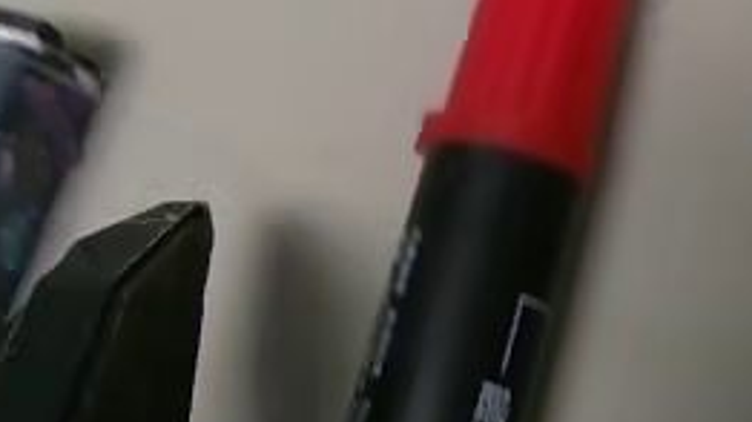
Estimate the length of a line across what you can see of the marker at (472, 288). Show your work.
Real span ≈ 1.7 cm
Edge pixels: (395, 268), (553, 310)
Span in the image = √((553 - 395)² + (310 - 268)²) = 163 px
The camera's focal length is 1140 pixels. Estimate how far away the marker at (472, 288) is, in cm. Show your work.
Distance = focal length × real span / span in the image = 1140 × 1.7 / 163 = 11.9 cm
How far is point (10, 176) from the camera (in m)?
0.134
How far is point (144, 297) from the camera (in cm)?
10.1
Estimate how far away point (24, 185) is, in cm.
13.6
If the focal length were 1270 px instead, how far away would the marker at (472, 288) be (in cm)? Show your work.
Distance = focal length × real span / span in the image = 1270 × 1.7 / 163 = 13.2 cm
